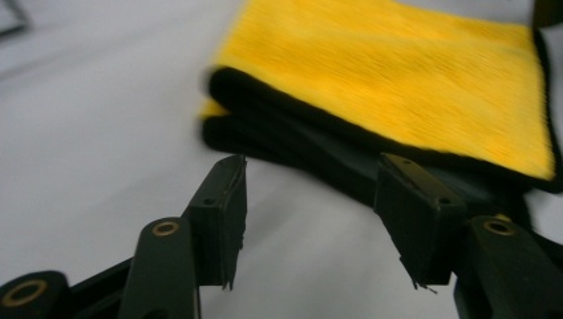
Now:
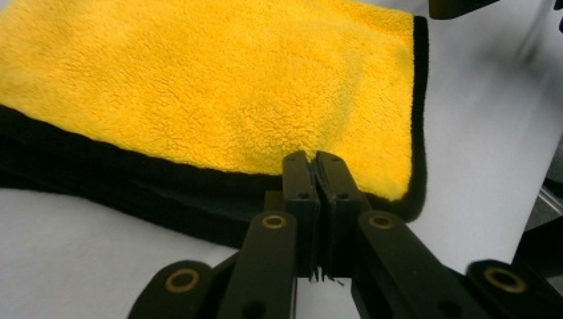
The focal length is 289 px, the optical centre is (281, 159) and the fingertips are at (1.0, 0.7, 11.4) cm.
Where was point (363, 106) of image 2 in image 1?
[501, 104]
